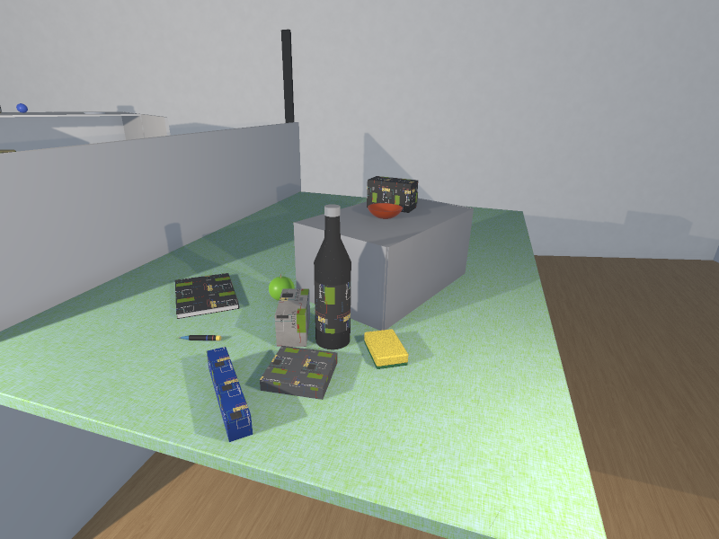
distance from the bowl @ (385, 207) to the sponge @ (386, 349):
43.4 cm.
distance from pixel (199, 169) to the box @ (299, 372):
101.6 cm.
depth to the sponge @ (386, 349):
82.8 cm.
the box @ (299, 372) distance from viewpoint:
75.3 cm.
the bowl @ (385, 207) farther than pixel (241, 421) by:
48.5 cm.
